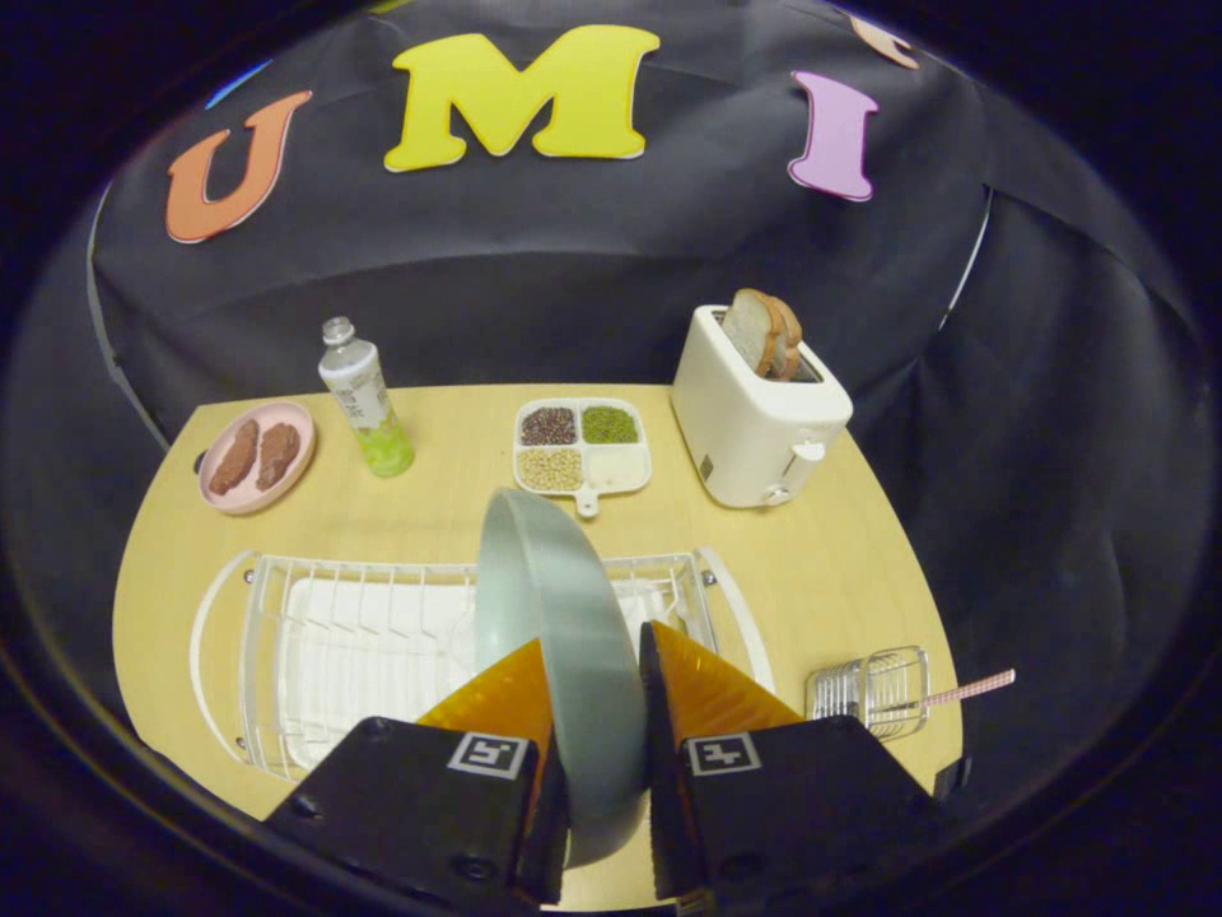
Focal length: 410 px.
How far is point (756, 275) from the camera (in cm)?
59.2
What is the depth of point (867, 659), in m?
0.30
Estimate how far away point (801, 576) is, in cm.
41.6
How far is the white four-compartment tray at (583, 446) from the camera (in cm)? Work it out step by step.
Physical size ≈ 16.8 cm
Opposite edges: (513, 457), (649, 457)
Size in the image = 649 - 513 = 136 px
Distance from the camera = focal length × physical size / size in the image = 410 × 16.8 / 136 = 50.6 cm
